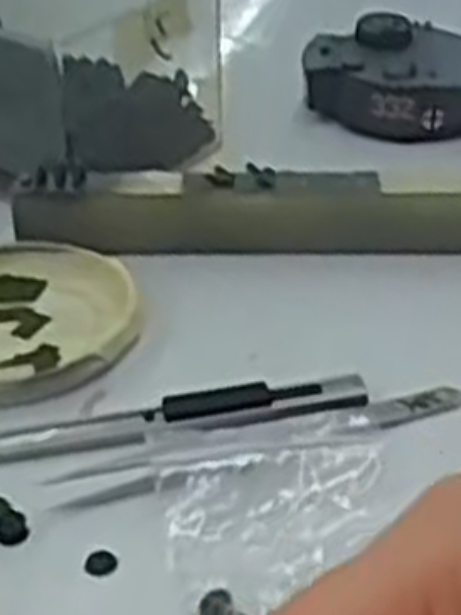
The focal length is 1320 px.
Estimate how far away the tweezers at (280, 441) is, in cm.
38.2
